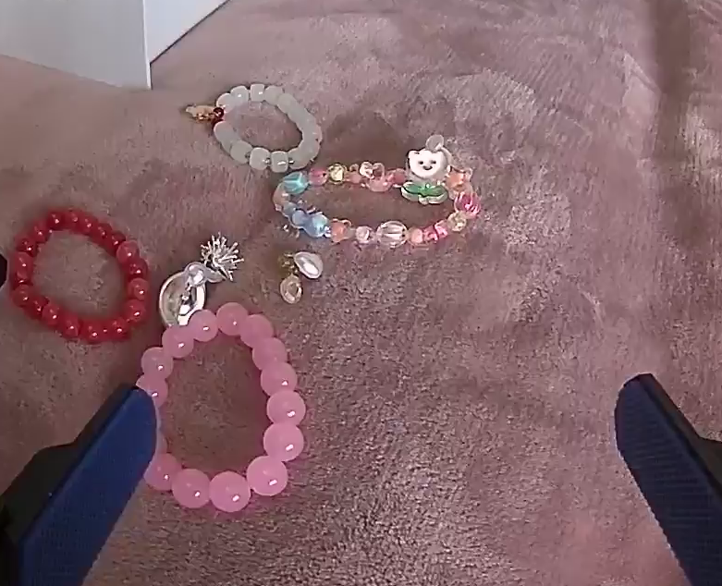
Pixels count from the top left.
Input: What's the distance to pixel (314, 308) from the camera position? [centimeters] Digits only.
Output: 21.1
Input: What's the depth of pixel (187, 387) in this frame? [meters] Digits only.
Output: 0.191
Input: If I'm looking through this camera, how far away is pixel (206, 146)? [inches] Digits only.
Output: 10.8
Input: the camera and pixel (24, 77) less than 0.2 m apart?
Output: nope
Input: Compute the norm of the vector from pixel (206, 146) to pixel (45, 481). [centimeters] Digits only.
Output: 22.5
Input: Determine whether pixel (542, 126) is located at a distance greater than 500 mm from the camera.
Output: nope
